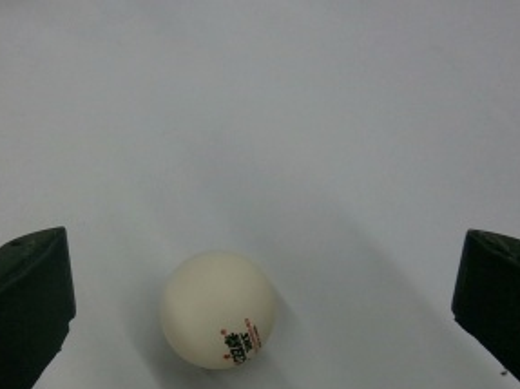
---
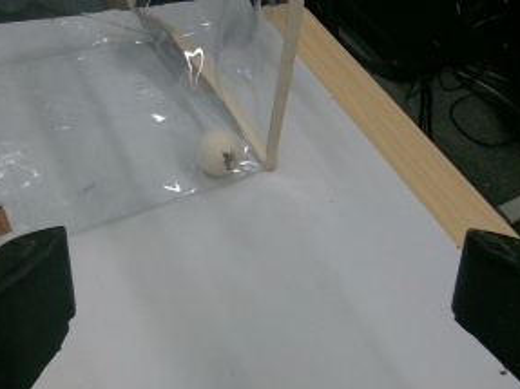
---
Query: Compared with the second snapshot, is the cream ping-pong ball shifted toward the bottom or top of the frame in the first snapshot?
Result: bottom
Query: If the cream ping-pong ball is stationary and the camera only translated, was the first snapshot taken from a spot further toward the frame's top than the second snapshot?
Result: yes
